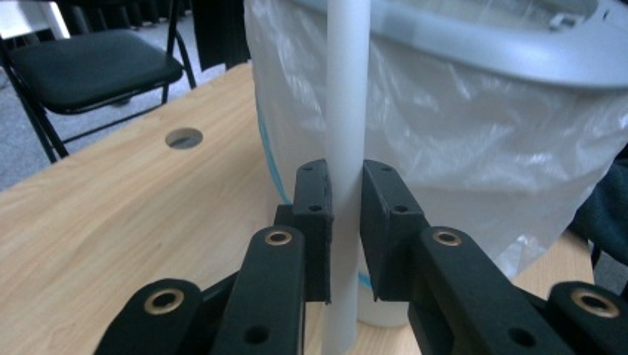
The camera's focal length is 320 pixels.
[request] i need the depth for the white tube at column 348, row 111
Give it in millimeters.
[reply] ~98 millimetres
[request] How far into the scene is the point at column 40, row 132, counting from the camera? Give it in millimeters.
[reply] ~961 millimetres
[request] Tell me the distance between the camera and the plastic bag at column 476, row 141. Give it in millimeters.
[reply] ~125 millimetres
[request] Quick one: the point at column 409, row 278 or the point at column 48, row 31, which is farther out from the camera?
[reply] The point at column 48, row 31
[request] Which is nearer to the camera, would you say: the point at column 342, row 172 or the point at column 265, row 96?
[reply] The point at column 342, row 172
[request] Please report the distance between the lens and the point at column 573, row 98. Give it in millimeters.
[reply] ~112 millimetres
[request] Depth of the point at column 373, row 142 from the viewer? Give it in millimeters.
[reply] ~133 millimetres
